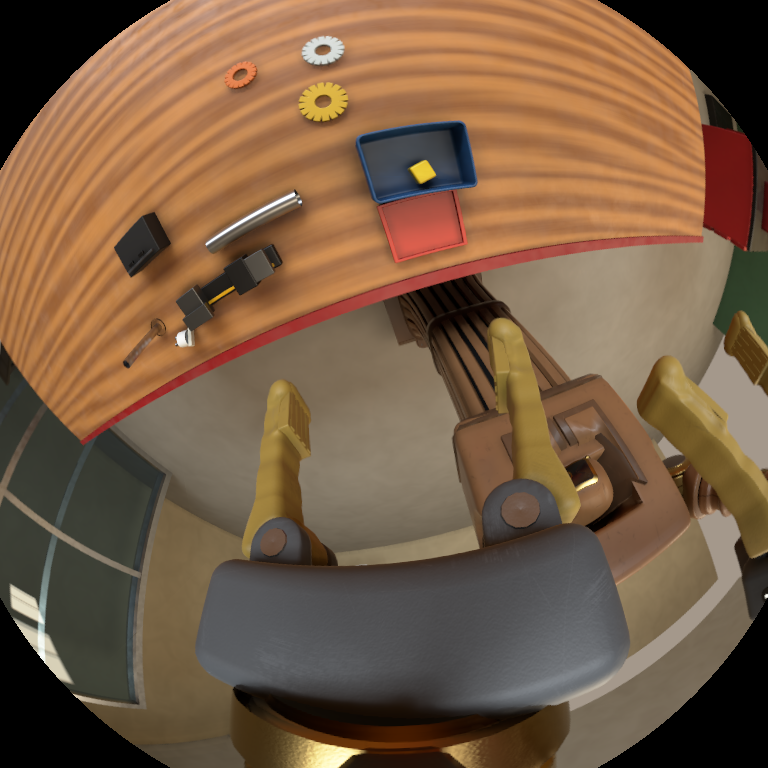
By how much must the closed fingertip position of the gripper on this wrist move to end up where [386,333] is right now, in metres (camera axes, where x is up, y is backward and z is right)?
(0.260, -1.246, 0.010)

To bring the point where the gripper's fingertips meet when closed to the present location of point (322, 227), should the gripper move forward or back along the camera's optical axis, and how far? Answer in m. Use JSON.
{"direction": "forward", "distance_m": 0.169}

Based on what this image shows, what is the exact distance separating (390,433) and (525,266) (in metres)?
1.455

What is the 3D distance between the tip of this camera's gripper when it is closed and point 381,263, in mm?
270

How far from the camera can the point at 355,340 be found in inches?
54.66

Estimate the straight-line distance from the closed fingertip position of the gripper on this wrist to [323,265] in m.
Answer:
0.276

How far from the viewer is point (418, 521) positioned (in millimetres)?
3566

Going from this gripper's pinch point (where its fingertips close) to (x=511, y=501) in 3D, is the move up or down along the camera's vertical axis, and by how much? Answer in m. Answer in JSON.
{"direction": "down", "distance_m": 0.033}

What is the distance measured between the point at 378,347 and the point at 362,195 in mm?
1156

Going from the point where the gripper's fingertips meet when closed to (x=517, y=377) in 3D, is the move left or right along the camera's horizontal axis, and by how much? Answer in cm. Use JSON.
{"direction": "right", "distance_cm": 4.4}

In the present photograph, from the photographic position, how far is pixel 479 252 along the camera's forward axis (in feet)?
1.142

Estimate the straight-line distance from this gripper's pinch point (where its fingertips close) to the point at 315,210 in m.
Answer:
0.282

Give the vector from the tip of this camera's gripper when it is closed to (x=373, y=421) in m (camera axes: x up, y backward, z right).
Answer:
(-0.271, -1.715, -0.077)

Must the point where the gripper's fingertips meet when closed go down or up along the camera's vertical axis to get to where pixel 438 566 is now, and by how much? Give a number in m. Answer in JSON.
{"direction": "down", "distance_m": 0.038}

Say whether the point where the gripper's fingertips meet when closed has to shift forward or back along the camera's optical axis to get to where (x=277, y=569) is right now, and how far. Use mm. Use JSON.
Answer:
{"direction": "back", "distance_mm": 92}

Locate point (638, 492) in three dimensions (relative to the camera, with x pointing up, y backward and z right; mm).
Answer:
(-155, -230, 363)

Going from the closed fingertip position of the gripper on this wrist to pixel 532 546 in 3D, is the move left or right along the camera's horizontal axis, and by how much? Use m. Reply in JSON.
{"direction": "right", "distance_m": 0.021}

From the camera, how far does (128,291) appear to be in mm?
289

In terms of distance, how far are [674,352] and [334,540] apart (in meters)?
5.768

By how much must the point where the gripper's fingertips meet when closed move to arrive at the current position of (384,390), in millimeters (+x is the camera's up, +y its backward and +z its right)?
(-47, -1524, 0)
